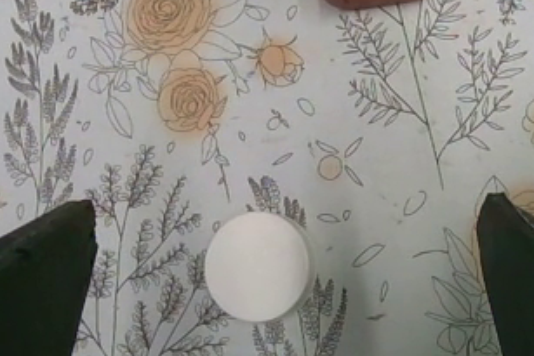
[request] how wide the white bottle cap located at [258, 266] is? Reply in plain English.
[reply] Just about 3.9 centimeters.
